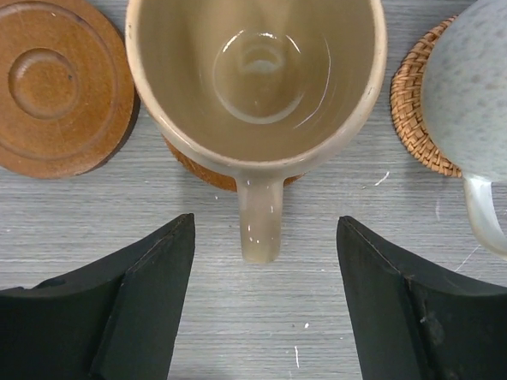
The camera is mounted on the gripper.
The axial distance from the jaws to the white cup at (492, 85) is 1.1 in.
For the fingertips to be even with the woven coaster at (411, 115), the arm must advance 3.1 in.
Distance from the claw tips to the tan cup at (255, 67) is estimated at 3.8 in.
